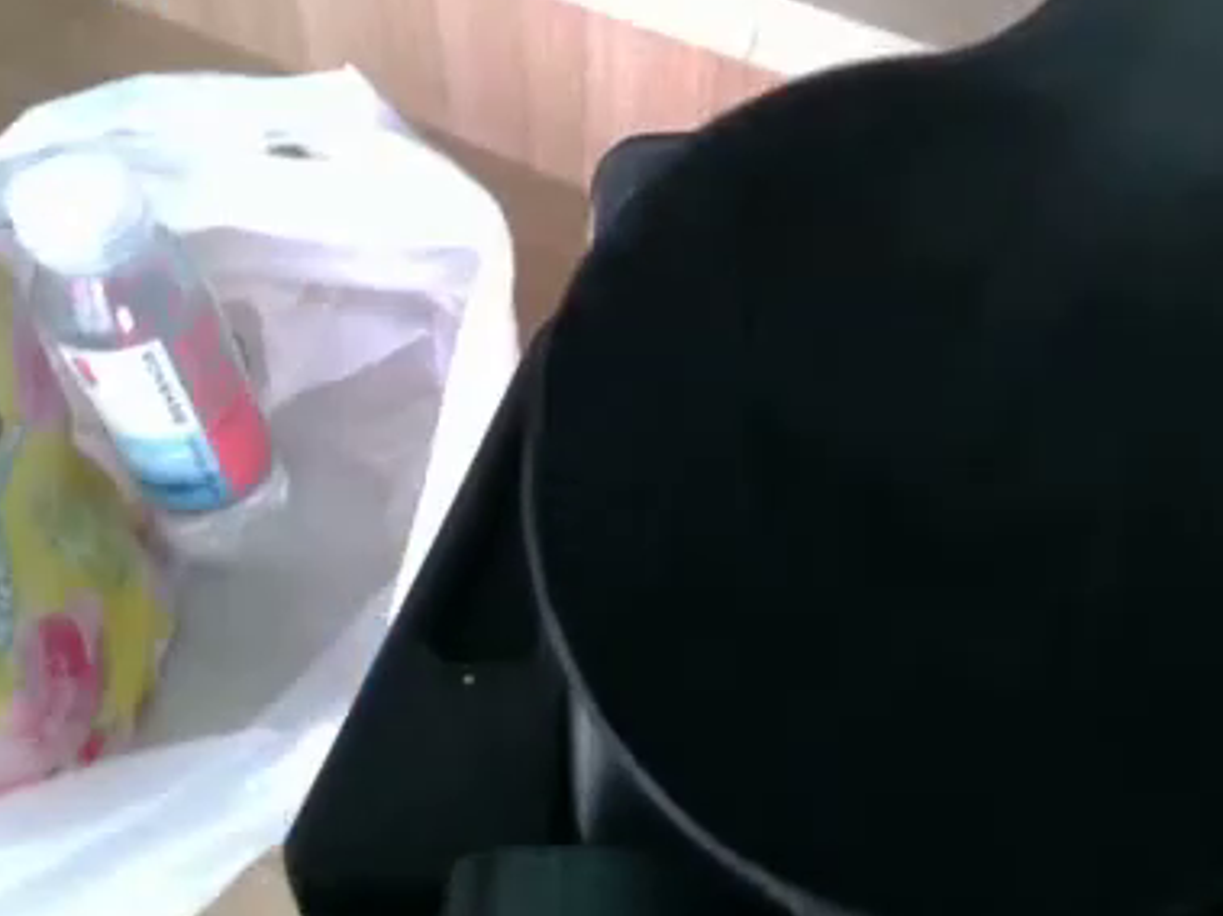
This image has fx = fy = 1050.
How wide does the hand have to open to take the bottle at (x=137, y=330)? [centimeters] 5.4 centimeters.
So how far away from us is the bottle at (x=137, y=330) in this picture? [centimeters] 35.9 centimeters.
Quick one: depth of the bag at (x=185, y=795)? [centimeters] 32.4 centimeters.
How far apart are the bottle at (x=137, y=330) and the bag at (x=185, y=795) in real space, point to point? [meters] 0.154 meters.
